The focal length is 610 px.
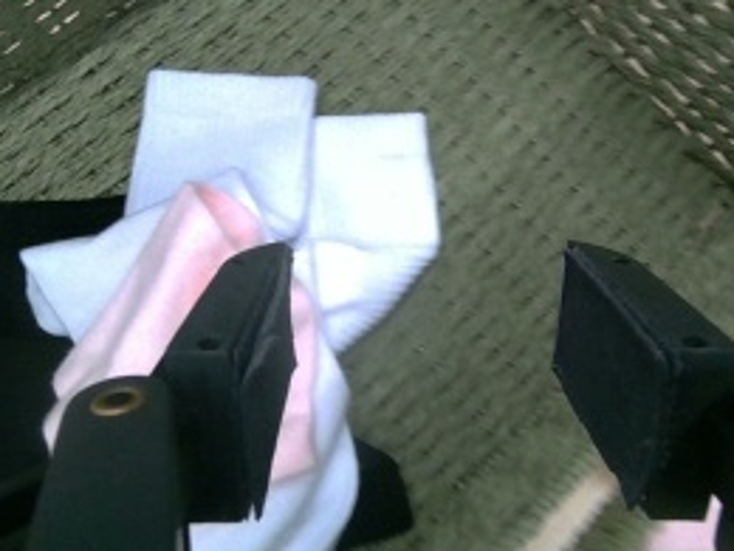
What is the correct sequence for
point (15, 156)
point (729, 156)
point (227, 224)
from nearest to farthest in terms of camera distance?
point (227, 224) → point (15, 156) → point (729, 156)

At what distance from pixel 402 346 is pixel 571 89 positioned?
0.14 meters

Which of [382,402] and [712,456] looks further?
[382,402]

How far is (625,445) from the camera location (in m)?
0.08

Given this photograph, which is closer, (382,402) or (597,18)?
(382,402)

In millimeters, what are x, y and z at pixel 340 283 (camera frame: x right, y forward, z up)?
(-10, 229, -3)

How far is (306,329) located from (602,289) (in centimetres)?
14.3

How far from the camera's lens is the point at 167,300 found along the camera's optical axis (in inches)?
7.27

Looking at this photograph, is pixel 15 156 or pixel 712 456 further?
pixel 15 156

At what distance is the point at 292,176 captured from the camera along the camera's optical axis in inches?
9.49

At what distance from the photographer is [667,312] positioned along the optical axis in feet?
0.27

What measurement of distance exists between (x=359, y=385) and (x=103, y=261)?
107mm

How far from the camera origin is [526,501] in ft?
0.63

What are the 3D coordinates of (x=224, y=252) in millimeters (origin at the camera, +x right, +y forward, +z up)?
(-44, 191, 7)

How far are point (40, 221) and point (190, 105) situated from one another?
0.07 metres

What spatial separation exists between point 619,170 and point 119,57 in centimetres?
22.6

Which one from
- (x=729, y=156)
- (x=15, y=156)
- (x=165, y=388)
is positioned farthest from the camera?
(x=729, y=156)

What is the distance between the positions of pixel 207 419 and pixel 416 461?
182 mm

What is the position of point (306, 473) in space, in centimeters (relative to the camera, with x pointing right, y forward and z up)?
(-2.0, 20.8, -6.6)

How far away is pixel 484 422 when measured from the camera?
25.0 cm

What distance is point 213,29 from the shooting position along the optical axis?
263 millimetres

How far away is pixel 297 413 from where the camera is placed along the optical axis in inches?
8.37

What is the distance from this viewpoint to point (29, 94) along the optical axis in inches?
9.80
